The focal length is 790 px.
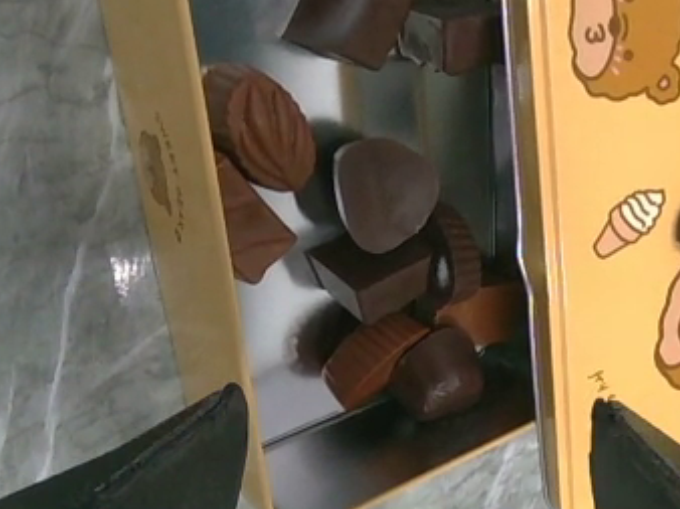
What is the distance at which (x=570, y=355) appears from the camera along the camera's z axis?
8.51 inches

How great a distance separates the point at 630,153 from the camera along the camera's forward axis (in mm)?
205

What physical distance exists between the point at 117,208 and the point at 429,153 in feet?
0.316

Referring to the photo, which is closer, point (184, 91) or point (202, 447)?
point (202, 447)

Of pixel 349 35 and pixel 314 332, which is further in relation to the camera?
pixel 314 332

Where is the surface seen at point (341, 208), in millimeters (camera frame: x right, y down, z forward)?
(1, -13, 224)

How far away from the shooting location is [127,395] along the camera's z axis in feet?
0.740

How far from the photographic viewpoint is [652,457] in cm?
10.4

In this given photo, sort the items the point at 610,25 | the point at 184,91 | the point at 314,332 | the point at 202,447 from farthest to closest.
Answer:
1. the point at 314,332
2. the point at 610,25
3. the point at 184,91
4. the point at 202,447

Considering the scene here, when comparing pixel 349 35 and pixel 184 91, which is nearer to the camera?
pixel 184 91

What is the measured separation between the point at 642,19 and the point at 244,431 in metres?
0.141

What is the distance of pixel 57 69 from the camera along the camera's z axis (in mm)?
197

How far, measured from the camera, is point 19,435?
0.699 feet

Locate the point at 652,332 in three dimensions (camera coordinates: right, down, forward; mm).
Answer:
(92, 23, 220)

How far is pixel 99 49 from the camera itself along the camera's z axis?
0.659 feet

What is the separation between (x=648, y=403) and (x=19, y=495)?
0.607ft

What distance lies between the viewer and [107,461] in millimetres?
109

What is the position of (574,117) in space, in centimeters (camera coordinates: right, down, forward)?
(6.0, -3.5, 20.0)

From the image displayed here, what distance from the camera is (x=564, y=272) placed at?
0.688ft

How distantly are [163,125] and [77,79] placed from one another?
0.032 m

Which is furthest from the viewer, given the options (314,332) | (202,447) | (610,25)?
(314,332)

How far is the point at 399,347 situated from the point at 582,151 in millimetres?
79

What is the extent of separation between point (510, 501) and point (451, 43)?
0.658ft
